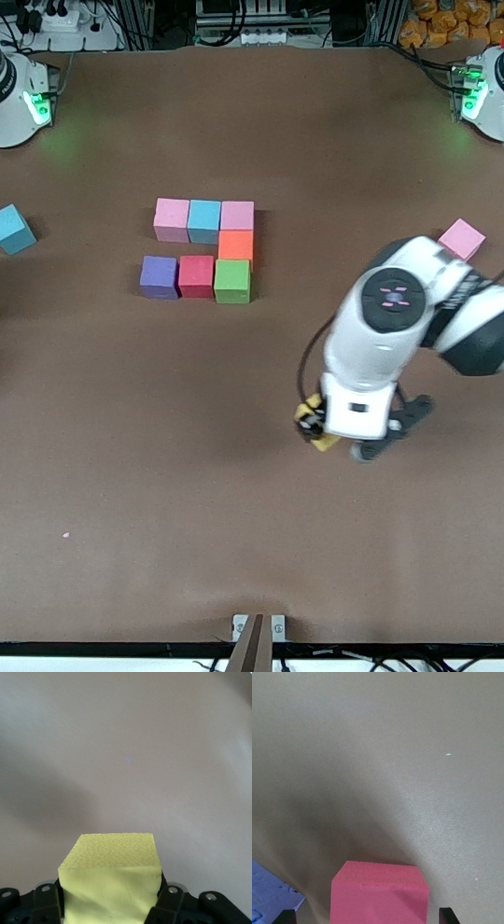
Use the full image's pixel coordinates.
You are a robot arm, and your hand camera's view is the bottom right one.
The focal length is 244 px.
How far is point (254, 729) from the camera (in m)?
0.196
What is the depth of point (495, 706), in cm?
19.6
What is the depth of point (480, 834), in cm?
20.0
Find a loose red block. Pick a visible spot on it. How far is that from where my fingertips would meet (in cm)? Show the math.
Where the fingertips would meet: at (368, 911), depth: about 16.4 cm
Loose red block: at (377, 922), depth: about 14.7 cm
Forward = object depth - fingertip depth = 14.7 - 16.4 = -1.7 cm
Right of the fingertips: about 0.6 cm
Down from the fingertips: about 0.1 cm
Total distance = sqrt(forward^2 + right^2 + down^2) = sqrt((-1.7)^2 + 0.6^2 + 0.1^2) = 1.8 cm
